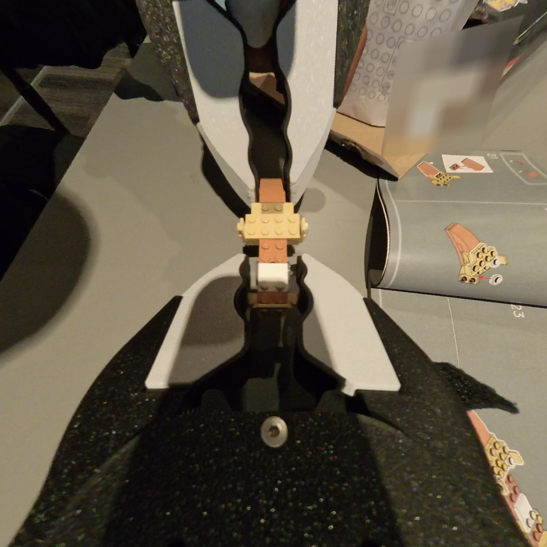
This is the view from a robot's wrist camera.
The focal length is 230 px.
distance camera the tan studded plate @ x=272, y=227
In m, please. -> 0.130 m
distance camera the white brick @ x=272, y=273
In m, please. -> 0.124 m
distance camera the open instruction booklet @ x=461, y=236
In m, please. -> 0.139 m
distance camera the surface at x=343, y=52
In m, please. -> 0.103 m
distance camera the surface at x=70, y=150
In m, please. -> 0.304 m
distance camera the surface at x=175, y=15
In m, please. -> 0.093 m
